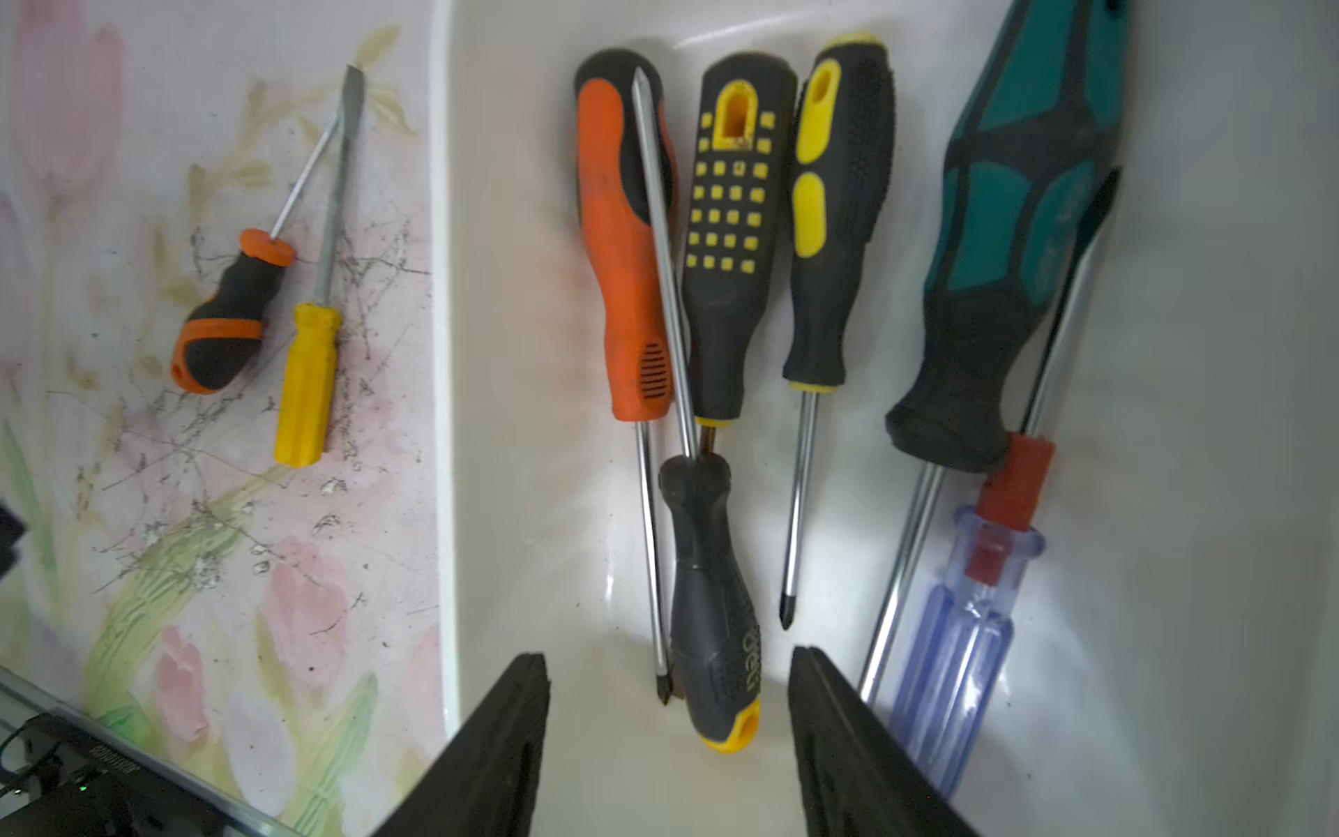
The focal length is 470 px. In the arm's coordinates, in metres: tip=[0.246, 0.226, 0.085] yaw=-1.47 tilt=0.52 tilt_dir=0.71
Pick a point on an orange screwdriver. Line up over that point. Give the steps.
Orange screwdriver: pixel (616, 213)
Going straight down, the gripper lands at: (713, 586)
Offset right in the picture ≈ -0.027 m
Offset up in the picture ≈ 0.100 m
Picture right, in the arm's axes = (cos(yaw), sin(yaw)) = (cos(-1.47), sin(-1.47)) = (0.101, -0.995)
Picture up, in the arm's axes = (-sin(yaw), cos(yaw)) = (0.995, 0.101)
Move = offset right × picture right + offset up × picture up = -0.027 × (0.101, -0.995) + 0.100 × (0.995, 0.101) = (0.097, 0.037) m
Goal = tip + move = (0.246, 0.226) + (0.097, 0.037) = (0.343, 0.263) m
Distance to move = √(0.097² + 0.037²) = 0.104 m
Lined up before moving (within 0.02 m)? 0.104 ≥ 0.02, so no
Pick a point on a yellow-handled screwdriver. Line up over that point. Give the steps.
Yellow-handled screwdriver: pixel (309, 376)
Going straight down, the gripper lands at: (713, 586)
Offset right in the picture ≈ -0.182 m
Offset up in the picture ≈ 0.058 m
Picture right, in the arm's axes = (cos(yaw), sin(yaw)) = (cos(-1.47), sin(-1.47)) = (0.101, -0.995)
Picture up, in the arm's axes = (-sin(yaw), cos(yaw)) = (0.995, 0.101)
Move = offset right × picture right + offset up × picture up = -0.182 × (0.101, -0.995) + 0.058 × (0.995, 0.101) = (0.039, 0.187) m
Goal = tip + move = (0.246, 0.226) + (0.039, 0.187) = (0.285, 0.413) m
Distance to move = √(0.039² + 0.187²) = 0.191 m
Lined up before moving (within 0.02 m)? 0.191 ≥ 0.02, so no
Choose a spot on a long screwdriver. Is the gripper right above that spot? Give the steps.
Long screwdriver: pixel (848, 106)
Going straight down, the gripper lands at: (713, 586)
Offset right in the picture ≈ 0.034 m
Offset up in the picture ≈ 0.119 m
Picture right, in the arm's axes = (cos(yaw), sin(yaw)) = (cos(-1.47), sin(-1.47)) = (0.101, -0.995)
Picture up, in the arm's axes = (-sin(yaw), cos(yaw)) = (0.995, 0.101)
Move = offset right × picture right + offset up × picture up = 0.034 × (0.101, -0.995) + 0.119 × (0.995, 0.101) = (0.122, -0.022) m
Goal = tip + move = (0.246, 0.226) + (0.122, -0.022) = (0.368, 0.204) m
Distance to move = √(0.122² + (-0.022)²) = 0.124 m
Lined up (within 0.02 m)? 0.124 ≥ 0.02, so no
